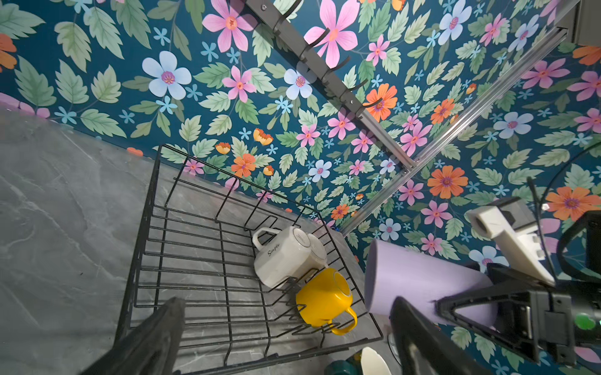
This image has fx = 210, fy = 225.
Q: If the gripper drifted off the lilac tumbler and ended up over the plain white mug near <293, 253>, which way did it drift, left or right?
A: Left.
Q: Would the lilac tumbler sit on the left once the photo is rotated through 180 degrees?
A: Yes.
